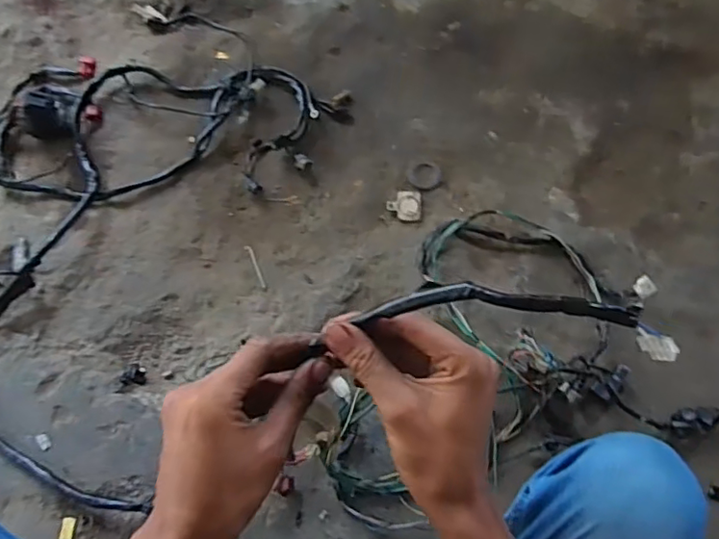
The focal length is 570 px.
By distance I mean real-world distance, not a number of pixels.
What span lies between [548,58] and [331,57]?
0.38 m

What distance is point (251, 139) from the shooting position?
3.157 ft

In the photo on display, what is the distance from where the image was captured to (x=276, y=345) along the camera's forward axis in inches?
14.20

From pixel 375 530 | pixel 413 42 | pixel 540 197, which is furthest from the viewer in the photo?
pixel 413 42

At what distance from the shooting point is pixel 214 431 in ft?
1.07

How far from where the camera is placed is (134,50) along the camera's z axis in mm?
1042

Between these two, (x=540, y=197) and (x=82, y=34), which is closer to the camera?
(x=540, y=197)

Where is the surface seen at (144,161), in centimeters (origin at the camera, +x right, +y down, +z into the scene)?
(-34.5, -17.3, 96.0)

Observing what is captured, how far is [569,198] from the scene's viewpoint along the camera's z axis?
915 millimetres

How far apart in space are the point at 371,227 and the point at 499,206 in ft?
0.68

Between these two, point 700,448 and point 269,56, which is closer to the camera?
point 700,448

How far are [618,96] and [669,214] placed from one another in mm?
230

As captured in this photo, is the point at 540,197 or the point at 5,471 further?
the point at 540,197

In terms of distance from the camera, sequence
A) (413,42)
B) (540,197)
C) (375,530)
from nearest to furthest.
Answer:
1. (375,530)
2. (540,197)
3. (413,42)

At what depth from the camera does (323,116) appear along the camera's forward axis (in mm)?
973

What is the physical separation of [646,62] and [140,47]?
0.89m

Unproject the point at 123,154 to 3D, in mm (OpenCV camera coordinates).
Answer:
(-382, -185, 968)

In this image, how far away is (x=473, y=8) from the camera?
1.06 meters

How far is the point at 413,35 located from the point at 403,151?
23.0 cm

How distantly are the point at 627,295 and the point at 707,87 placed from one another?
479mm

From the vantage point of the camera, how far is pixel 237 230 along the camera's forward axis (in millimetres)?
917

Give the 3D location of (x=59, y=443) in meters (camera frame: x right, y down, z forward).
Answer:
(-0.403, 0.236, 0.774)

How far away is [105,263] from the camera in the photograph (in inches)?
34.97
